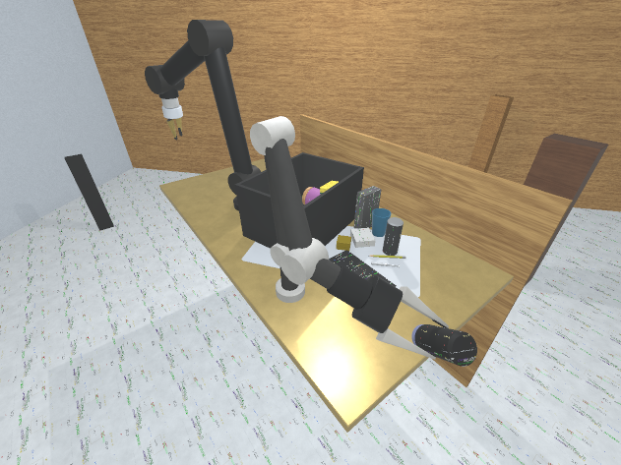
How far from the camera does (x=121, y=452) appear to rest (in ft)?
4.311

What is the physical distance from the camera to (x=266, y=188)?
116.6cm

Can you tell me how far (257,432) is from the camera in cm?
138.1

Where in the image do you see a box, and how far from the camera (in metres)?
[366, 206], 1.127 metres

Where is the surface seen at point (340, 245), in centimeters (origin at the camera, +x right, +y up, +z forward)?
(10.7, -4.6, 107.6)

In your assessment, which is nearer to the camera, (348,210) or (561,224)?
(348,210)

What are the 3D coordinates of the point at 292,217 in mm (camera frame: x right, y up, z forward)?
(-35, 30, 594)

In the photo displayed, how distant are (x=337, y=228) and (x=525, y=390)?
136.7cm

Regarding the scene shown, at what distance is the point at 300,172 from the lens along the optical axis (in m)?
1.325

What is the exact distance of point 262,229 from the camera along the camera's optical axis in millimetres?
1070

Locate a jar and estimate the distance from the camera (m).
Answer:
(446, 343), 0.559 m

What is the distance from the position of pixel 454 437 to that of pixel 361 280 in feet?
4.172

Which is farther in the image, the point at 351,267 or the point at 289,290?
the point at 351,267

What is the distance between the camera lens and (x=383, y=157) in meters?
1.464

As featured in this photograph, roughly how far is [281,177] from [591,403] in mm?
1962

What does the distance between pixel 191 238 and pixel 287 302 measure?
205.8 cm

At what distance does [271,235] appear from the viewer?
105.5cm

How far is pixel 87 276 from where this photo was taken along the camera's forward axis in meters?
2.252

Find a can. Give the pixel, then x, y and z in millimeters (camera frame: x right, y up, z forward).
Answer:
[393,236], at (280, -13, 1007)
